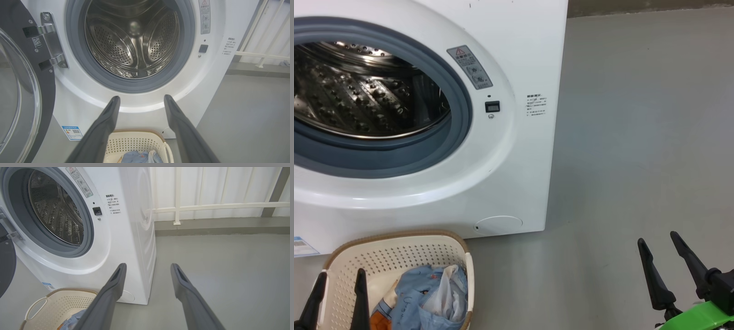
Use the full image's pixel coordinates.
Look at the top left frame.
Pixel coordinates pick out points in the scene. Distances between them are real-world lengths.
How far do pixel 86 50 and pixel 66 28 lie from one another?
0.221 ft

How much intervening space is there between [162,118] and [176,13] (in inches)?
14.13

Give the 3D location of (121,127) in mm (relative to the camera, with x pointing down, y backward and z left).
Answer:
(193, -444, 92)

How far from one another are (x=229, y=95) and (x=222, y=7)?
2.824 feet

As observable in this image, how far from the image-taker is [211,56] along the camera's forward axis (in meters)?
0.315

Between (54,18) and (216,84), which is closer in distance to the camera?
(54,18)

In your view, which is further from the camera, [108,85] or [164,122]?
[164,122]

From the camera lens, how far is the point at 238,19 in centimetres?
25.5

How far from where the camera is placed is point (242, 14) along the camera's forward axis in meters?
0.250

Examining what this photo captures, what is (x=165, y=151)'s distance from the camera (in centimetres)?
38.4

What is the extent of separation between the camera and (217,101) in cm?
81.1

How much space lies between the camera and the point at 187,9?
0.827 ft

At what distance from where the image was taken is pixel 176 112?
8.0cm

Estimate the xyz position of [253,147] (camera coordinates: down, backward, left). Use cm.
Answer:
(33.9, -52.3, -54.4)

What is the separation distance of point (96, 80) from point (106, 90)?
48 mm

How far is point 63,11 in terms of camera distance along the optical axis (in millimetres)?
234

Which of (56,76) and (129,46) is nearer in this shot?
(56,76)
